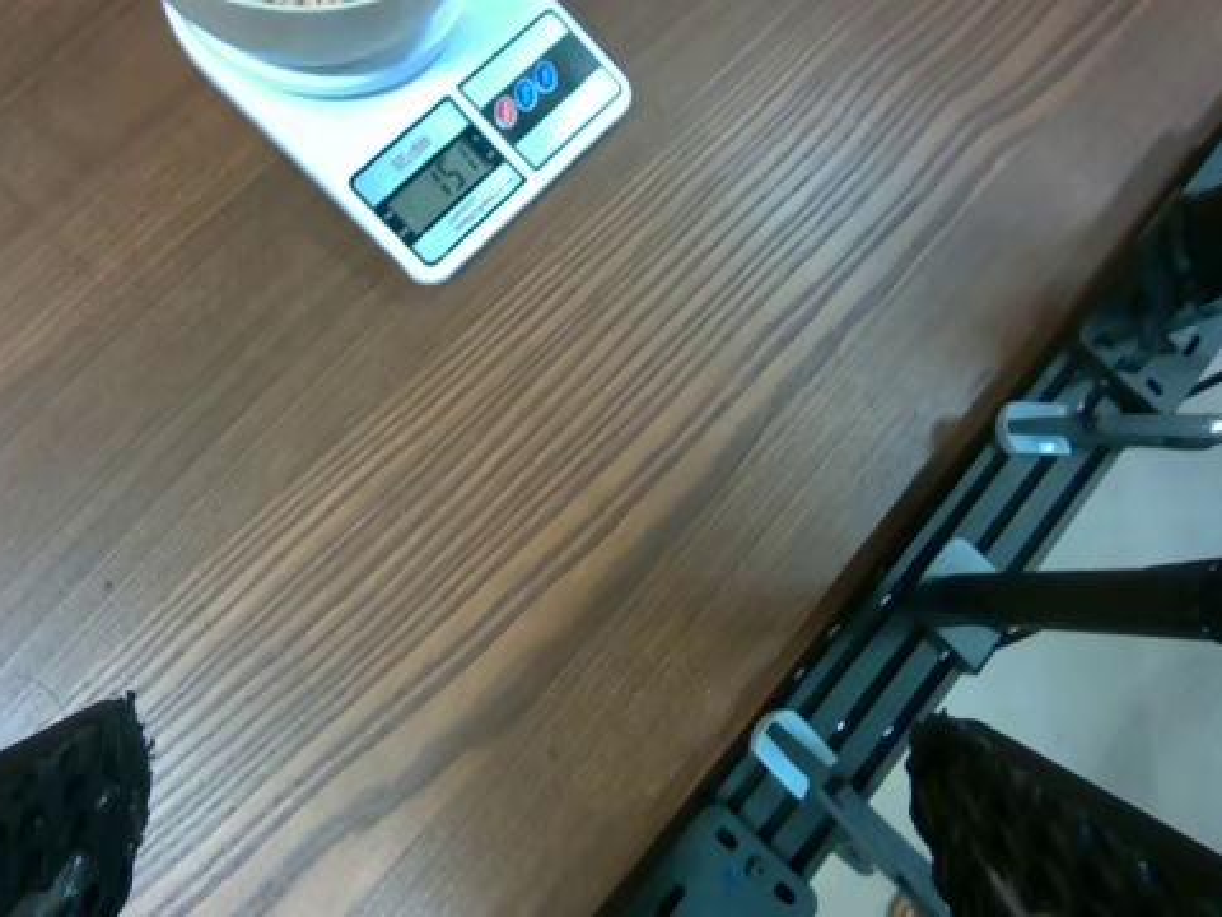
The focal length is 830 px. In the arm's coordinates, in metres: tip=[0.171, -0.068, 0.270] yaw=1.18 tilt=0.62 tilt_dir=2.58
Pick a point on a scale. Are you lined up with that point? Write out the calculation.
Scale: at (431, 136)
Going straight down, the gripper lands at: (466, 630)
Offset right in the image ~ -0.023 m
Offset up in the image ~ 0.229 m
Image right, in the arm's axes = (cos(yaw), sin(yaw)) = (cos(1.18), sin(1.18)) = (0.381, 0.925)
Image up, in the arm's axes = (-sin(yaw), cos(yaw)) = (-0.925, 0.381)
Move = offset right * image right + offset up * image up = -0.023 * (0.381, 0.925) + 0.229 * (-0.925, 0.381) = (-0.221, 0.066) m
New position = tip + move = (0.171, -0.068) + (-0.221, 0.066) = (-0.050, -0.002) m
Distance to move = sqrt((-0.221)**2 + 0.066**2) = 0.231 m
Lined up (within 0.02 m)? 0.231 >= 0.02, so no
